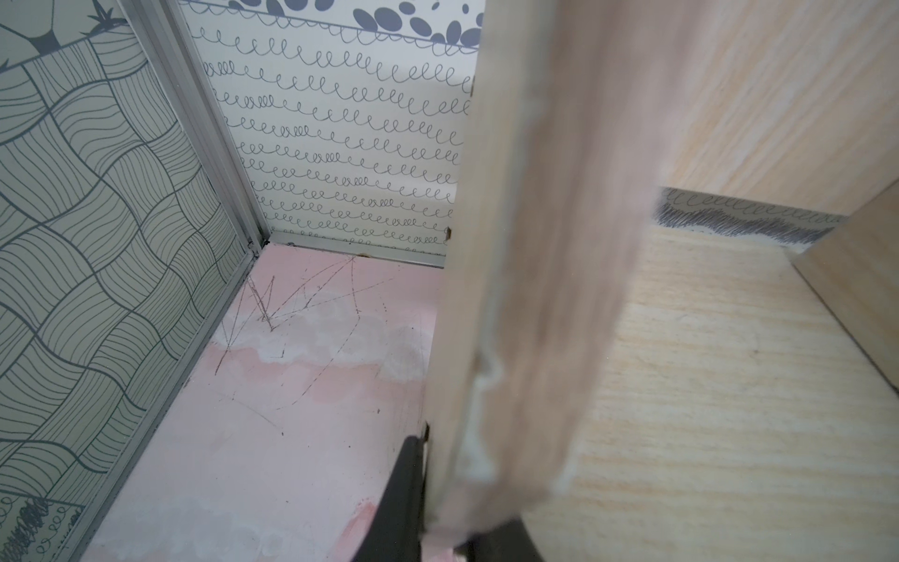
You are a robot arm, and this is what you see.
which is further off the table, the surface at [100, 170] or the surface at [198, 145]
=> The surface at [100, 170]
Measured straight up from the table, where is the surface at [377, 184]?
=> 9.4 centimetres
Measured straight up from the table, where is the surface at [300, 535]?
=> 0.0 centimetres
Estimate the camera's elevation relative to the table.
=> 35.7 centimetres
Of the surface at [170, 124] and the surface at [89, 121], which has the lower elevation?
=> The surface at [170, 124]
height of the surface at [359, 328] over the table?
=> 0.0 centimetres
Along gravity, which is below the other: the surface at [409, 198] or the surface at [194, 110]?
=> The surface at [409, 198]
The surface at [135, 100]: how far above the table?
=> 19.8 centimetres
